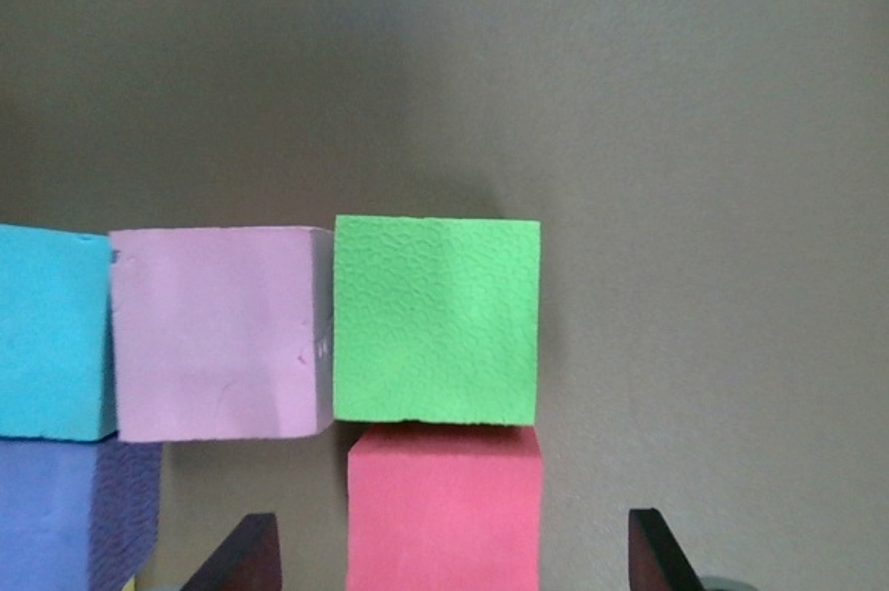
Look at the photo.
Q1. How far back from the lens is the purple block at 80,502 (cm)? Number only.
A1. 17.5

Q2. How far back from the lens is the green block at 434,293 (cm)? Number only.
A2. 17.7

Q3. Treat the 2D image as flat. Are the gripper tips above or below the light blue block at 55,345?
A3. Below.

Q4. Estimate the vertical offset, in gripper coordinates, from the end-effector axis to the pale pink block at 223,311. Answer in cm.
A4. up: 5.5

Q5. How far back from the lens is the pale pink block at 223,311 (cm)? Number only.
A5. 17.4

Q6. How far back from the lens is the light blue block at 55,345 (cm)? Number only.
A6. 17.2

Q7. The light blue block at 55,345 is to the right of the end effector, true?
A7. Nope.

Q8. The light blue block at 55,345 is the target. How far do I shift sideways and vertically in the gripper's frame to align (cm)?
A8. left: 11.7, then up: 4.6

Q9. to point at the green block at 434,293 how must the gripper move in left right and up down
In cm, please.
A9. left: 0.7, then up: 6.1

